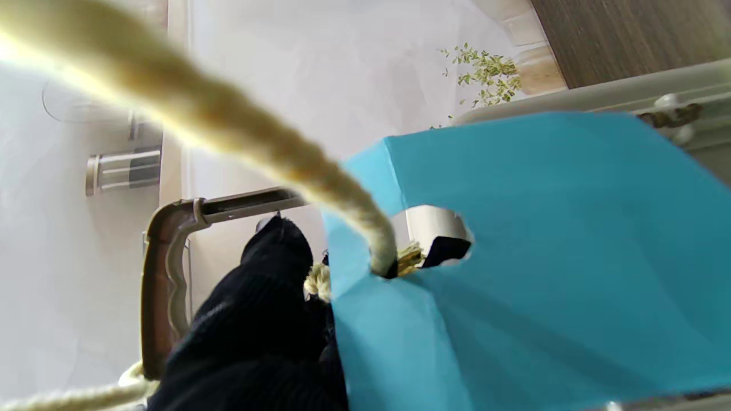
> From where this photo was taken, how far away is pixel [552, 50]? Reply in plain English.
The camera sees pixel [552, 50] at a depth of 16.6 inches.
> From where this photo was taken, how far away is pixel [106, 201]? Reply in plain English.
The camera sees pixel [106, 201] at a depth of 15.8 inches.
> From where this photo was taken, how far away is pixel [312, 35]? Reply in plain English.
The camera sees pixel [312, 35] at a depth of 17.8 inches.
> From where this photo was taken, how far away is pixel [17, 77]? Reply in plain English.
The camera sees pixel [17, 77] at a depth of 17.3 inches.
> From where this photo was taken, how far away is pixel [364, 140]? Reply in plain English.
The camera sees pixel [364, 140] at a depth of 16.6 inches.
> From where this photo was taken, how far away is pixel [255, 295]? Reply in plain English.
The camera sees pixel [255, 295] at a depth of 2.5 inches.
